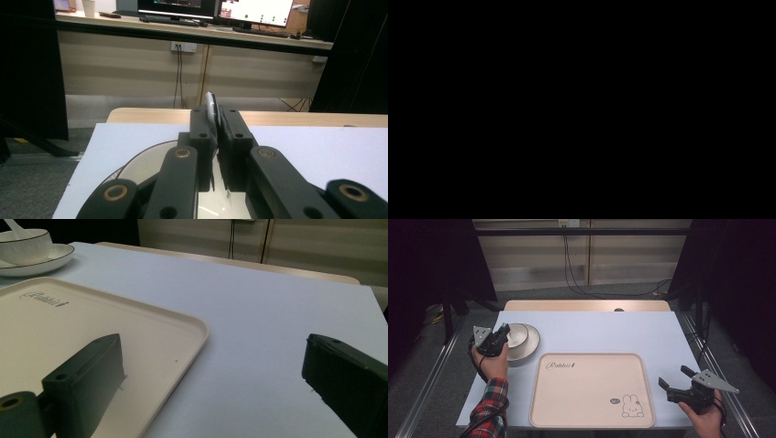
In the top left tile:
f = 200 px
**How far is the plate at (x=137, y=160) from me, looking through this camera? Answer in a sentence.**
I'd say 0.158 meters.

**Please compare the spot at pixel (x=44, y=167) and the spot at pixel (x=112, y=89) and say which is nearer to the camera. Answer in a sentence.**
The spot at pixel (x=44, y=167) is closest.

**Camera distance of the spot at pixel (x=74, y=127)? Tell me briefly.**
1.375 meters.

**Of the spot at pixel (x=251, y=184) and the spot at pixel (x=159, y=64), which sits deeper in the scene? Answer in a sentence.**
That's the spot at pixel (x=159, y=64).

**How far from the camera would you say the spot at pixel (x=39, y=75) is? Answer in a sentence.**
Its depth is about 0.937 meters.

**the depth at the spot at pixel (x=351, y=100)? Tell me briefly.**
1.275 meters.

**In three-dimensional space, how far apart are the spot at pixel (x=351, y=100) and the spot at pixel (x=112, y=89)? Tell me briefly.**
About 1.566 meters, straight-line.

